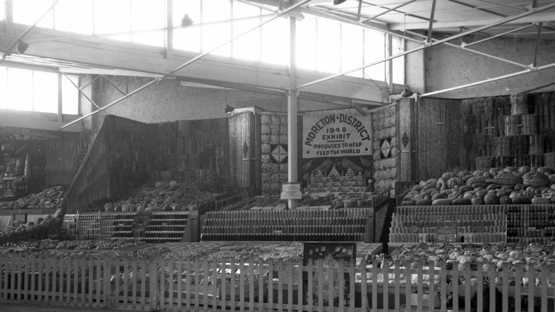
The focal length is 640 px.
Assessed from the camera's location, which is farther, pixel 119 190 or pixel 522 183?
pixel 119 190

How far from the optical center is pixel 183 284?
31.1 feet

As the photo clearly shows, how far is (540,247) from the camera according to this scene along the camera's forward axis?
1180cm

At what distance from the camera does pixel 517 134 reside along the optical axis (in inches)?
838

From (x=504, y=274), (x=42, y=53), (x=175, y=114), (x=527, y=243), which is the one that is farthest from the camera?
(x=175, y=114)

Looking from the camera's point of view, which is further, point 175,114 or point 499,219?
point 175,114

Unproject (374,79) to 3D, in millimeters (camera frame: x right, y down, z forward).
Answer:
(3797, -2981, 25219)

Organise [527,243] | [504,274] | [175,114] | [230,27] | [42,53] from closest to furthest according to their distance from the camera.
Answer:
[504,274] → [527,243] → [42,53] → [230,27] → [175,114]

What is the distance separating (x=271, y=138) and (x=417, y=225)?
9.43 m

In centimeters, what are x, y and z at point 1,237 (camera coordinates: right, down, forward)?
(-847, 250, 1977)

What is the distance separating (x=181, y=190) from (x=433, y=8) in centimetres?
1231

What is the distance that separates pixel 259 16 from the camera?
17.2m

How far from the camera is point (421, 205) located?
57.7ft

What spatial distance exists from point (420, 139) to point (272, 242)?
791 cm

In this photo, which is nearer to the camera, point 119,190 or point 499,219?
point 499,219

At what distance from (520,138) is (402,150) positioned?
388 cm

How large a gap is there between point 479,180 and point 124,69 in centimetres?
1120

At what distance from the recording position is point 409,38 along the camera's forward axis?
19.0m

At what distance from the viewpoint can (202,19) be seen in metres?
22.2

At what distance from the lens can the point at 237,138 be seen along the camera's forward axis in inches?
976

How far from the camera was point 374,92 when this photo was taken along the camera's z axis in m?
24.7

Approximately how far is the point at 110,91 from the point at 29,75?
11.5 ft

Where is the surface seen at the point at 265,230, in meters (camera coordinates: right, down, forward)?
(-0.36, 2.17, 18.70)
